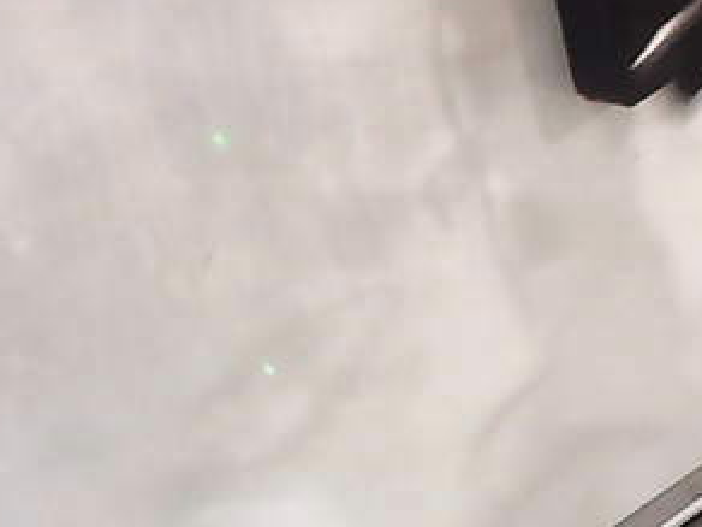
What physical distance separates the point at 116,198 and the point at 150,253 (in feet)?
0.067

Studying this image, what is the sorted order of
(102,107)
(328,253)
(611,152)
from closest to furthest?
(102,107) < (328,253) < (611,152)

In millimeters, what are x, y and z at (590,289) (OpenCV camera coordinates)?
(102, 11, 460)

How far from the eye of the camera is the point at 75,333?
0.336 metres

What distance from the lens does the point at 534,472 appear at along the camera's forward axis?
18.71 inches

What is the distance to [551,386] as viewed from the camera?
1.525 feet

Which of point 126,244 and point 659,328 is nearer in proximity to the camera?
point 126,244

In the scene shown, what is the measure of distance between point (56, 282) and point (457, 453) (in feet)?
0.605

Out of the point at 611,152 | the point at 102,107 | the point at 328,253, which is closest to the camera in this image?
the point at 102,107

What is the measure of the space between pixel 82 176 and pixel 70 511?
0.345ft

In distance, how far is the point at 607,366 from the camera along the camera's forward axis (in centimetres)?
48.3

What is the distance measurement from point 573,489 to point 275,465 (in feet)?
0.552

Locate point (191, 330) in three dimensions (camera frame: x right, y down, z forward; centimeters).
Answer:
(-5.0, 2.2, 35.7)

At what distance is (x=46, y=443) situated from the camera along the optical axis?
0.341 meters

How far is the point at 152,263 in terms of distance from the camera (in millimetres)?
343

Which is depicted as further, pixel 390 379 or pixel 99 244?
pixel 390 379

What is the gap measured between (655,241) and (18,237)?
0.275 meters

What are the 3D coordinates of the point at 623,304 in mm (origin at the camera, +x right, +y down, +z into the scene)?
(121, 18, 477)

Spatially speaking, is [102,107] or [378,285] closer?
[102,107]

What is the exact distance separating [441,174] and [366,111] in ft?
0.134

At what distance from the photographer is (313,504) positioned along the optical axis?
0.407m

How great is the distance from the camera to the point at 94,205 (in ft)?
1.079

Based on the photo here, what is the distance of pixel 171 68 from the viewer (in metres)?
0.330
